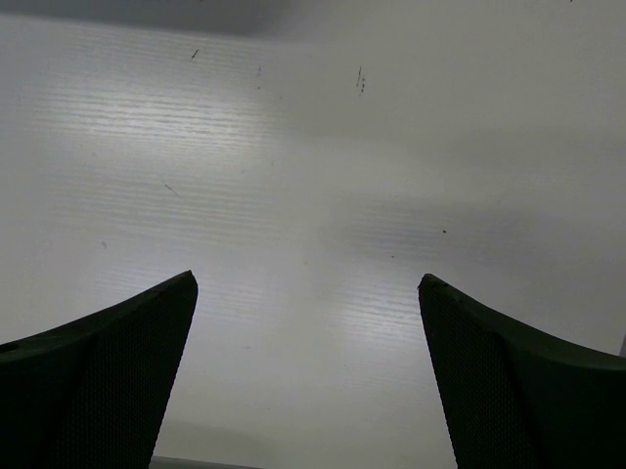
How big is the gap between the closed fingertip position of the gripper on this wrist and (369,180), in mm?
150

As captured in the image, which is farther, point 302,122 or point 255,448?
point 255,448

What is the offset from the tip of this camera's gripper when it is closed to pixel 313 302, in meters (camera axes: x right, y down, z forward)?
(-0.001, 0.037, 0.156)

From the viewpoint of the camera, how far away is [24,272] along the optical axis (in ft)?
1.008

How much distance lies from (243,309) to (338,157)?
14.1 centimetres

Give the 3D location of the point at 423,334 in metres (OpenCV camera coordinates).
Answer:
(0.081, 0.083, 0.308)

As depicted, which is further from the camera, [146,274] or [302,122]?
[146,274]

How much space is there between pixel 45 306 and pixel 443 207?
329 mm

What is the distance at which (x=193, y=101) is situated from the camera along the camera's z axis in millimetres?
273

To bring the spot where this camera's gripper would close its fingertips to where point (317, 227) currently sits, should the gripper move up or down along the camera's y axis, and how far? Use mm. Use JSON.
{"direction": "up", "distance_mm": 23}

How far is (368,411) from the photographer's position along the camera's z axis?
32.6 cm

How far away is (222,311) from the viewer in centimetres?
30.9

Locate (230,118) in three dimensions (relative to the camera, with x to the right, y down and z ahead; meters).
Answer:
(-0.066, -0.081, 0.275)

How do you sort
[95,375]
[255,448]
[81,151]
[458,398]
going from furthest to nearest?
[255,448], [81,151], [458,398], [95,375]

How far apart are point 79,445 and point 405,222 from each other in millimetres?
243

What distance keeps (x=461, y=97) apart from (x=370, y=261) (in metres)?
0.134

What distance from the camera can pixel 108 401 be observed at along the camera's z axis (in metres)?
0.089

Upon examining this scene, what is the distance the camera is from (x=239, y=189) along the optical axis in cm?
28.6

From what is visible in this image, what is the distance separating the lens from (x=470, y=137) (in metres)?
0.272

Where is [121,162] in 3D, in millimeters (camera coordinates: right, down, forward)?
(-149, -52, 285)

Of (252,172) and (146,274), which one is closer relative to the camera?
(252,172)

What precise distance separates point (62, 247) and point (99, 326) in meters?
0.260

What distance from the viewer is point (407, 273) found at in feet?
0.973

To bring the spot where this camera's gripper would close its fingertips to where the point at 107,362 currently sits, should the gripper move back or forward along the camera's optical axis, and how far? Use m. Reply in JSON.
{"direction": "back", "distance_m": 0.061}

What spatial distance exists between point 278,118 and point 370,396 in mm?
236

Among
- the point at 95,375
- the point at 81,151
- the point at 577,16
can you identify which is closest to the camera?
the point at 95,375

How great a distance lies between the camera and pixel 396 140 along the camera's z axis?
0.900 feet
